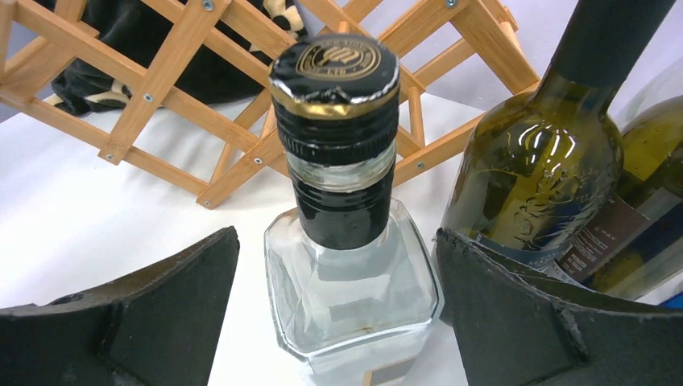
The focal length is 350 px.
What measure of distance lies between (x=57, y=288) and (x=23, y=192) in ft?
0.55

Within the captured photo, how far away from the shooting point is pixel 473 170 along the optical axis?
0.629 feet

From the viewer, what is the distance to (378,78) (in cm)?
7.1

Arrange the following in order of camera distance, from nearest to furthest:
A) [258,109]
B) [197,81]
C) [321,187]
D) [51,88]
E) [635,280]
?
1. [321,187]
2. [635,280]
3. [258,109]
4. [197,81]
5. [51,88]

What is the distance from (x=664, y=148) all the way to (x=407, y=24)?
0.16 metres

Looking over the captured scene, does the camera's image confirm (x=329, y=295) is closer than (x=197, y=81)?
Yes

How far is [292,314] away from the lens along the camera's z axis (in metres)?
0.13

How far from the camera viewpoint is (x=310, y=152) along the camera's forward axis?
0.08 meters

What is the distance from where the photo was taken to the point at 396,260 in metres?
0.13

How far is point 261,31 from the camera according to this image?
0.24 m

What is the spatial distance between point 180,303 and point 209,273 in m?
0.02

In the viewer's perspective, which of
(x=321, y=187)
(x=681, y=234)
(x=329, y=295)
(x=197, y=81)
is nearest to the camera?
(x=321, y=187)

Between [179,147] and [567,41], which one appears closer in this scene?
[567,41]

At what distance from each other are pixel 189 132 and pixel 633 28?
0.48 metres

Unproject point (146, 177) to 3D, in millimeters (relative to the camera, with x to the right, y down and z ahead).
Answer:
(-244, -21, 437)

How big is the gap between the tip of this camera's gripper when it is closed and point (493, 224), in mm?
99

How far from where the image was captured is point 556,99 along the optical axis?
0.15 metres

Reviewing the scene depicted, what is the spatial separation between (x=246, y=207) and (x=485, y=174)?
28.7 centimetres

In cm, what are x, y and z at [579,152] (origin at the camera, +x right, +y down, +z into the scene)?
(10.9, -1.9, 15.7)

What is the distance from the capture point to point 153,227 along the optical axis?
0.39m

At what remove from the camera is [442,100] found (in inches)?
20.26

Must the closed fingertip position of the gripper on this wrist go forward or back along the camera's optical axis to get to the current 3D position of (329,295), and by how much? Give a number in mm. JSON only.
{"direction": "back", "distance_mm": 21}

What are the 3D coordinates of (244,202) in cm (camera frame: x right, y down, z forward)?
(-11.1, 0.9, 40.6)

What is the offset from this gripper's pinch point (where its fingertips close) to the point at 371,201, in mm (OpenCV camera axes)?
(10, -15, -54)

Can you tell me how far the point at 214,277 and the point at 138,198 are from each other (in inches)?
14.05

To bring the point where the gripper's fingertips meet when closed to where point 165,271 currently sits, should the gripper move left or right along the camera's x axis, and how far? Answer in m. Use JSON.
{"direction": "left", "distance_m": 0.046}

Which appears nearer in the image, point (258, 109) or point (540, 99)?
point (540, 99)
